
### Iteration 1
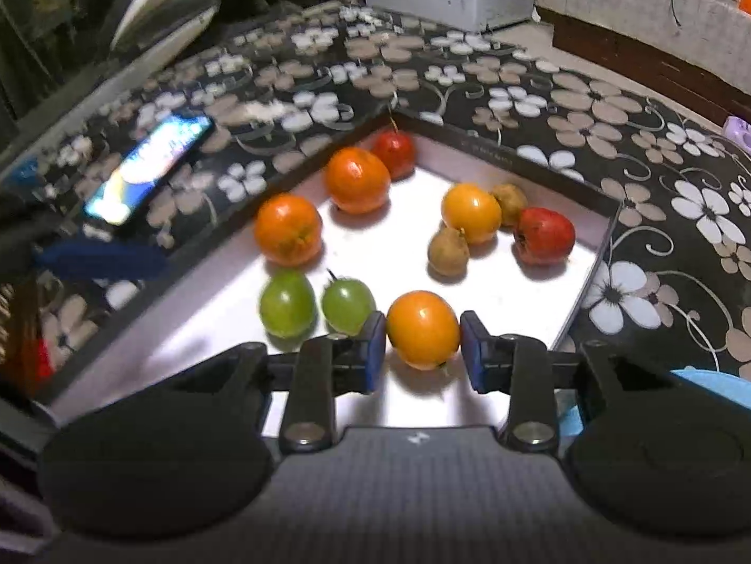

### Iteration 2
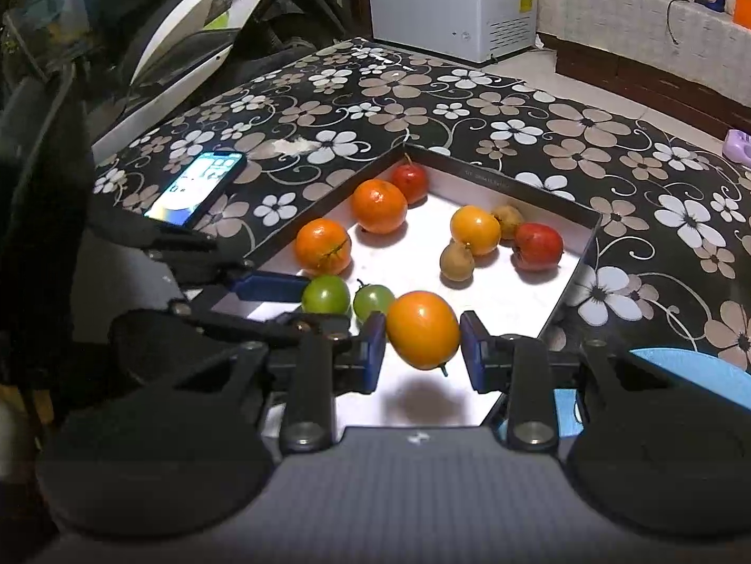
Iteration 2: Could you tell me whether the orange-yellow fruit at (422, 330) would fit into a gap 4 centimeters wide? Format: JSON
{"estimate": true}
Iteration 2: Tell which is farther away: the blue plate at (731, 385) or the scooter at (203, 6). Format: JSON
{"estimate": "scooter"}
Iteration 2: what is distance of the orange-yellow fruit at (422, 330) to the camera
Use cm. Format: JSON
{"estimate_cm": 14}
